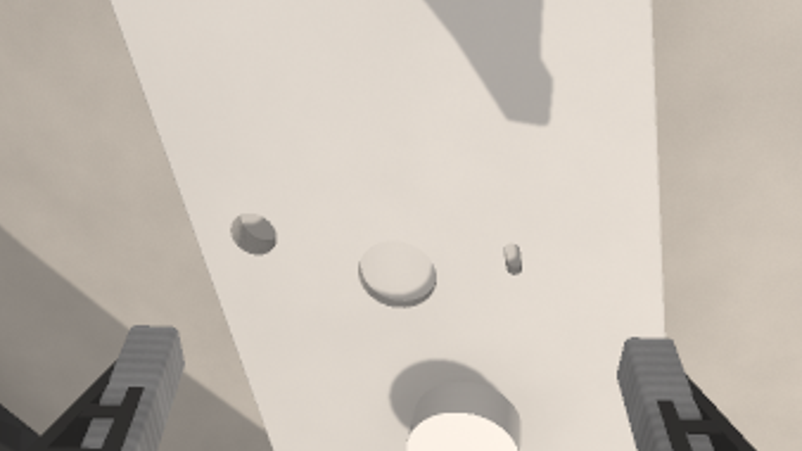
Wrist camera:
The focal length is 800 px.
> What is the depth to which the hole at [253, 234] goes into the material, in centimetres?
0.8
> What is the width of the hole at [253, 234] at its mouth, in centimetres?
1.3
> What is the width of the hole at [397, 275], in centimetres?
2.1
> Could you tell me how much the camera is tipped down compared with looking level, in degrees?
59
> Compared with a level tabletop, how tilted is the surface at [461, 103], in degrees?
0
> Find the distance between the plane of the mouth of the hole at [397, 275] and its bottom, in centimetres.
0.3
